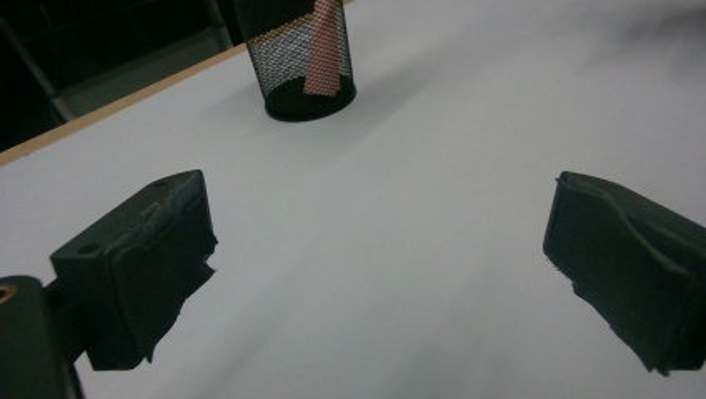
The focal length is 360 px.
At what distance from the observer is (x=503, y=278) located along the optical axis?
0.163 m

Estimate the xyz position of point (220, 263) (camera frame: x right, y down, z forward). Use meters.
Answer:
(-0.072, 0.034, 0.195)

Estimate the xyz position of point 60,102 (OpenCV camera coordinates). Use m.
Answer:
(-1.087, -0.364, 1.332)

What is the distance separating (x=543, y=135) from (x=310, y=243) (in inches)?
6.84

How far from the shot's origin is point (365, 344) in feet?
0.485

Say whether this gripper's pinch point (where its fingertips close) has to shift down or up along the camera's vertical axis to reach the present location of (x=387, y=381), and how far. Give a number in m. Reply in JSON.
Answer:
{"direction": "down", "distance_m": 0.067}

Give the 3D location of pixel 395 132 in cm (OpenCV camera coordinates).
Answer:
(3.2, -5.1, 27.3)

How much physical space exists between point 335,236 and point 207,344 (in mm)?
81

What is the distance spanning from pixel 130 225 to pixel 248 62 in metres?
0.421

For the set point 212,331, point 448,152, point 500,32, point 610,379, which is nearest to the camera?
point 610,379

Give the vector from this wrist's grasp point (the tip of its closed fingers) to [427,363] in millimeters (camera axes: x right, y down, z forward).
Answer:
(19, 61, 27)

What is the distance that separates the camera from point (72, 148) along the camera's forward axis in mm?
326

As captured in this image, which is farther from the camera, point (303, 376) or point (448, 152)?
point (448, 152)

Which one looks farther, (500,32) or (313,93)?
(500,32)

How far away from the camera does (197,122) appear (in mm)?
333

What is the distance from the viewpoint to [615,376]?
0.126 metres

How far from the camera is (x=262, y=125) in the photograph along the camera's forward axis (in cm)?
31.0

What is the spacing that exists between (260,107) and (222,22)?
65.28 inches

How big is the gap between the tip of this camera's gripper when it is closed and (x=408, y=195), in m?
0.108

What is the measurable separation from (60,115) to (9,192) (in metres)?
1.380

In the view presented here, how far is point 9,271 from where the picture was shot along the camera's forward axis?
0.212 metres

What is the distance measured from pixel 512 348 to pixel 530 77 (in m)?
0.256

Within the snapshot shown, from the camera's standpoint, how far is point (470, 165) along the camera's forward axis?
0.757 feet

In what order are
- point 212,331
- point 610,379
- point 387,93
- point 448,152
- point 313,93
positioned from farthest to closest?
1. point 387,93
2. point 313,93
3. point 448,152
4. point 212,331
5. point 610,379

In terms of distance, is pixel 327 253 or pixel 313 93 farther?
pixel 313 93

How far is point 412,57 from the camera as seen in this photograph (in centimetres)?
37.8

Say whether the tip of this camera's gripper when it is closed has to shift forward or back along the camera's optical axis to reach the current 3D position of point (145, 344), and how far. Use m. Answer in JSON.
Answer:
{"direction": "back", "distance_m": 0.044}
